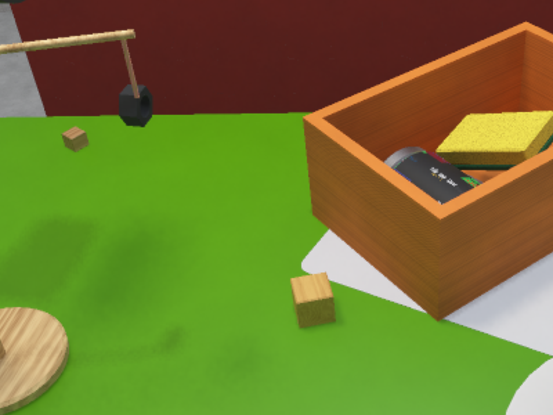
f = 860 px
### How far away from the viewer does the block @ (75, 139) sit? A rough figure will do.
103 cm.

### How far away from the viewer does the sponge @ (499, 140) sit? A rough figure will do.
80 cm.

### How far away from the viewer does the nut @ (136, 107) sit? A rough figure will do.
62 cm.

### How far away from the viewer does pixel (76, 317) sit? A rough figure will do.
82 cm.

